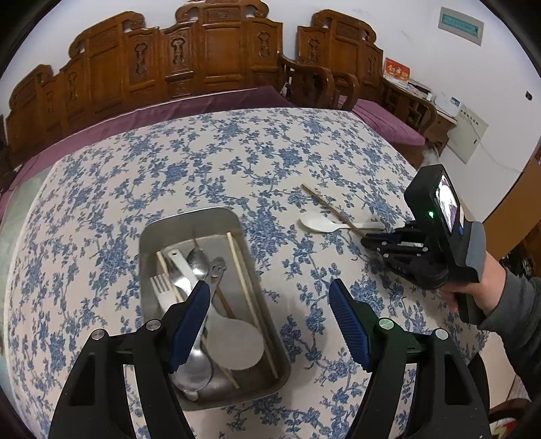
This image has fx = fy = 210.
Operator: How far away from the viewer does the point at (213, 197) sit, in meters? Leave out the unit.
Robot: 0.326
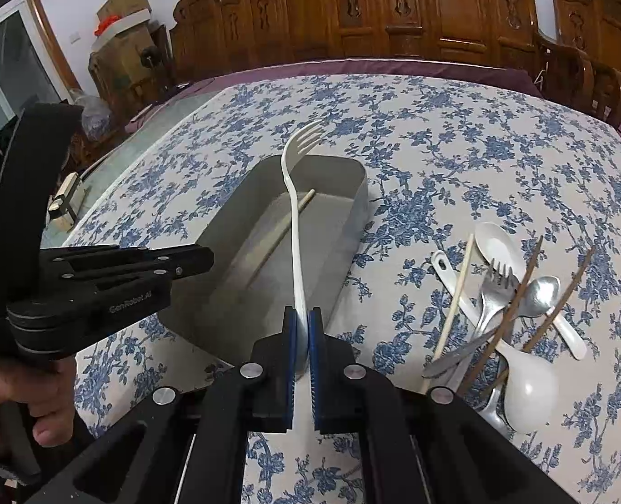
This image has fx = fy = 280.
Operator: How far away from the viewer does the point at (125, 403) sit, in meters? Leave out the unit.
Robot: 0.203
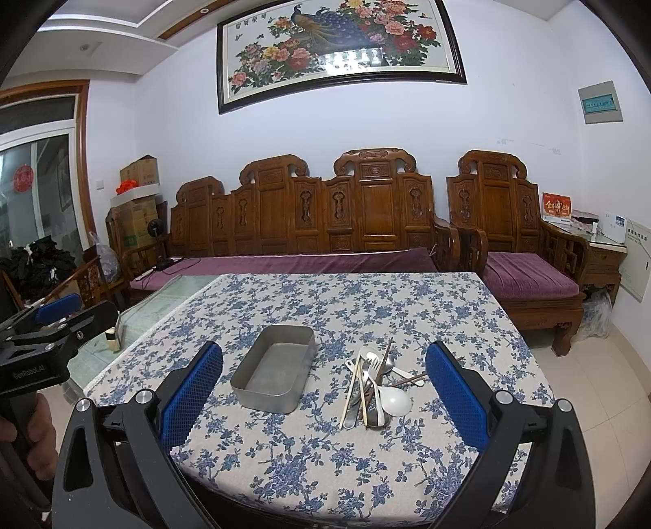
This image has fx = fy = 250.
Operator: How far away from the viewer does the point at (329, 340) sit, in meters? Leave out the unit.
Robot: 0.591
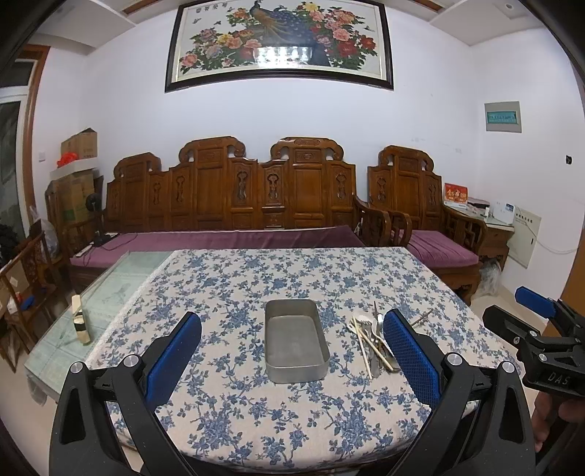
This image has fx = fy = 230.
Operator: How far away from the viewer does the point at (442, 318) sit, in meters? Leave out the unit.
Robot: 0.522
